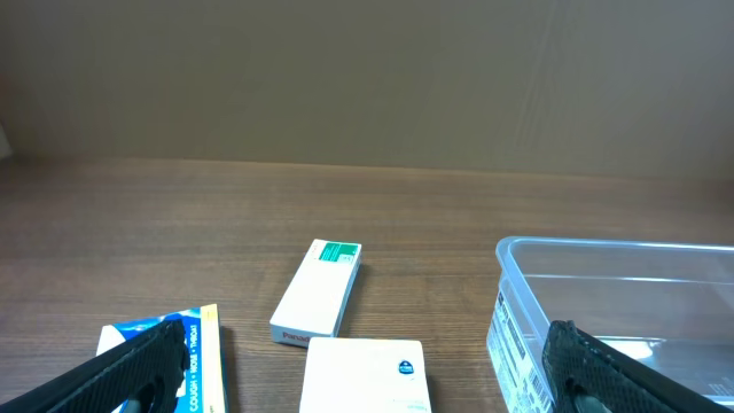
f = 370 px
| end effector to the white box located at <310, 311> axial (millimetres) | 162 |
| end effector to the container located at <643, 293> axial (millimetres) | 166 |
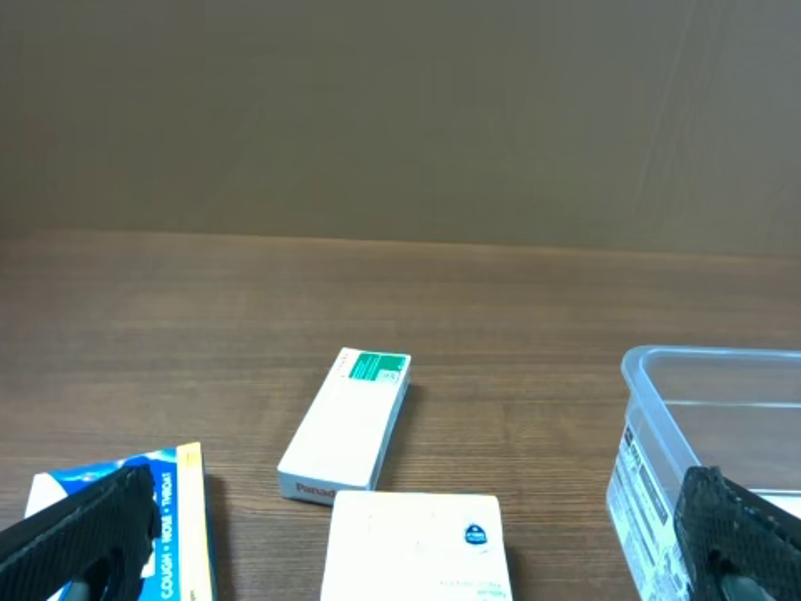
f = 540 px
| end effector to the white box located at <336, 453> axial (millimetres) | 162 |
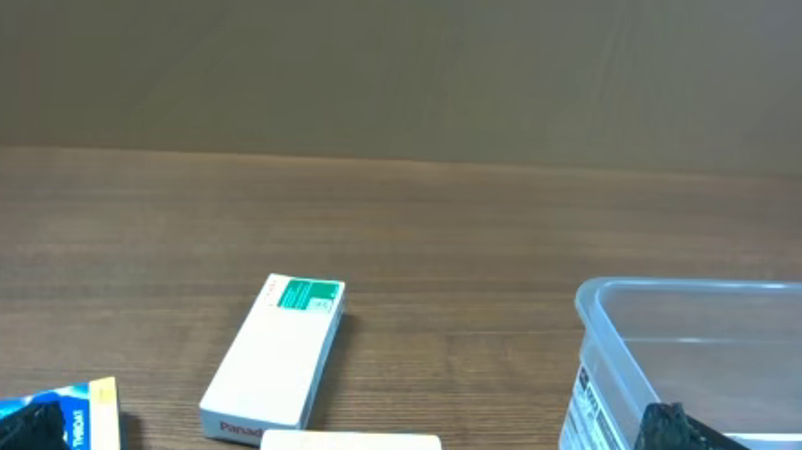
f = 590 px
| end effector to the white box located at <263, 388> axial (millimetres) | 162 |
